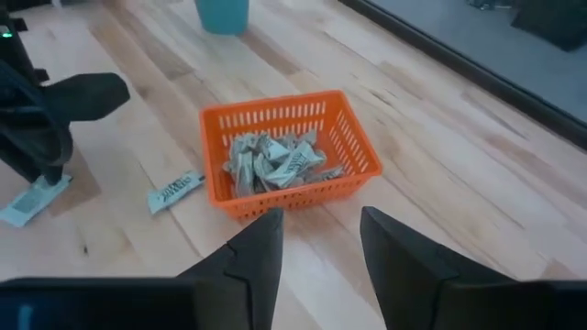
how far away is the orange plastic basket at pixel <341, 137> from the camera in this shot 32.7 centimetres.
